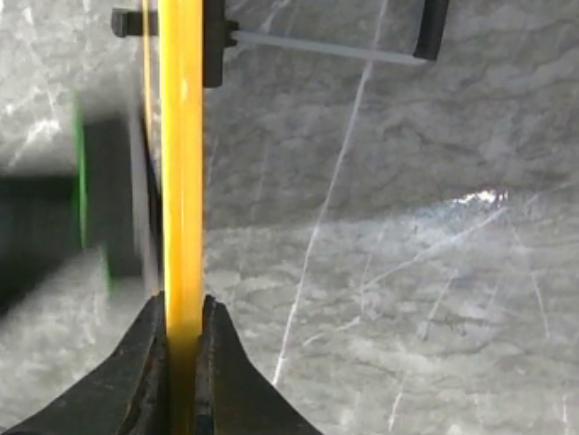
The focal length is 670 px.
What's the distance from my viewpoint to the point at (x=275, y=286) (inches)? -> 16.0 in
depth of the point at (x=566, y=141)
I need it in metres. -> 0.302 m
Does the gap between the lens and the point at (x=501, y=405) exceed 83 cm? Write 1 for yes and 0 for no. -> 0
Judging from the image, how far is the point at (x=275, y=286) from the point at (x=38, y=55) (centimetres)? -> 22.0 cm
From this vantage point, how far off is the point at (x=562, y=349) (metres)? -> 0.337 m
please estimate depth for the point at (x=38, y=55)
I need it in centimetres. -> 43.2 cm
